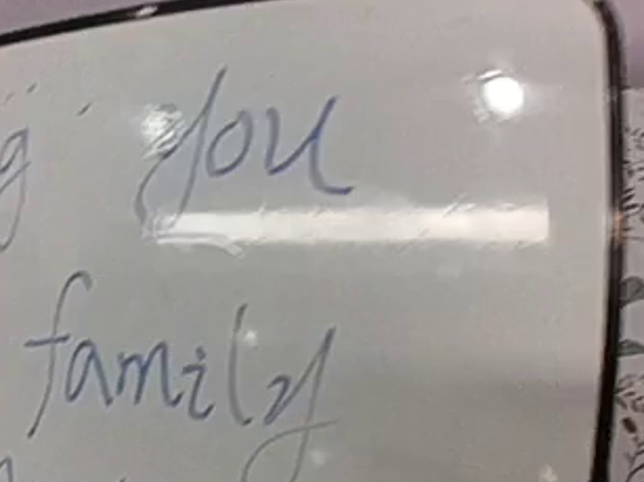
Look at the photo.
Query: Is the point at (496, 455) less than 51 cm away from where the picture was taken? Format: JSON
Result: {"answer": true}
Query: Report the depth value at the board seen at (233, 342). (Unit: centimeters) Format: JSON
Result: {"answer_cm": 25.4}
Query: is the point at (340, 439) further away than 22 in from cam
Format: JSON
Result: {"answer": false}
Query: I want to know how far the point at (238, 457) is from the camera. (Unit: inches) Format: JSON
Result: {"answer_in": 10.1}
